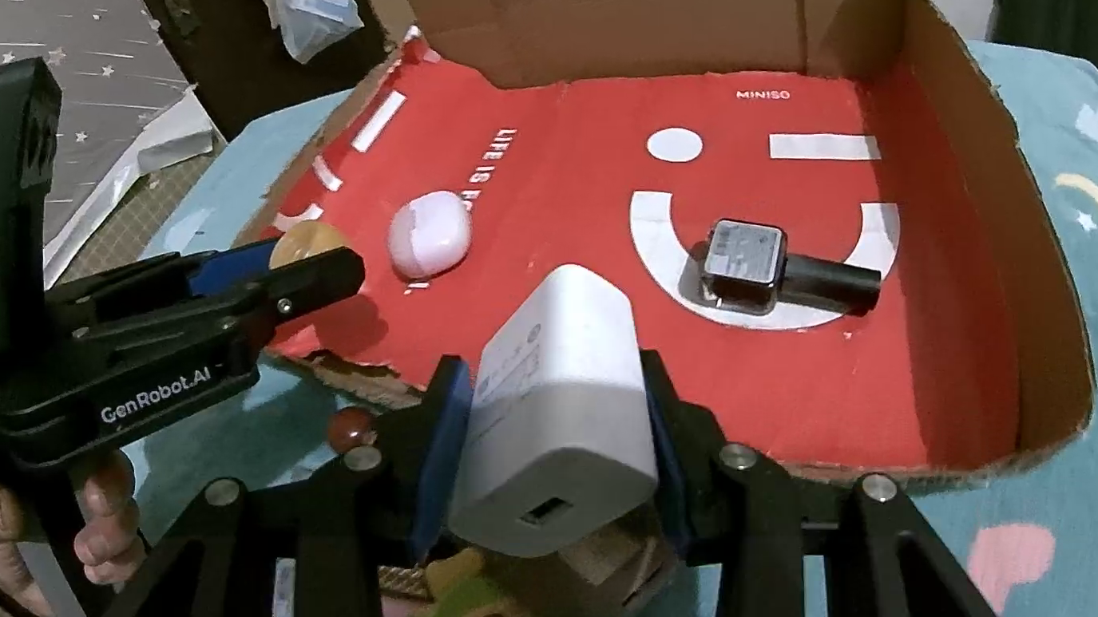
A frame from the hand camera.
To swap the places of the jar and the white charger block at (557,421), which way in the image must the white charger block at (557,421) move, right or left? Left
If a robot misplaced the watch onto the jar's location, which direction in the image fixes it, right or left? Right
Assuming identical actual sizes, which would cover fewer pixels: the jar or the white charger block at (557,421)? The jar
Assuming the white charger block at (557,421) and the jar were identical in real size, which would cover more pixels, the jar or the white charger block at (557,421)? The white charger block
To drag a selection box from the center of the watch to the center of the white charger block at (557,421) in top-origin pixel coordinates, would the y displacement be positive or negative? Positive
From the camera's view, which way should the white charger block at (557,421) be slid if it is meant to get closer to the watch sideways: right or left? Right
